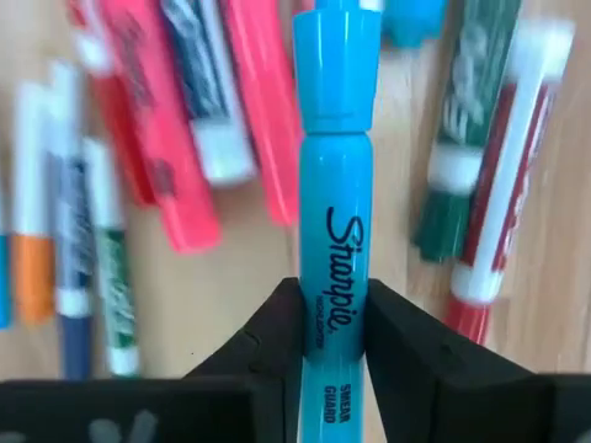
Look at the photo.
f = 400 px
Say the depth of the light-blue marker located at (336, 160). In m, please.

0.083 m

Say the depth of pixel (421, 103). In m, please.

0.141 m

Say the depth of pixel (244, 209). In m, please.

0.149 m

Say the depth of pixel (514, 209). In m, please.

0.134 m

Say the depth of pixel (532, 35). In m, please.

0.120 m

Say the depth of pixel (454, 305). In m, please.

0.150 m

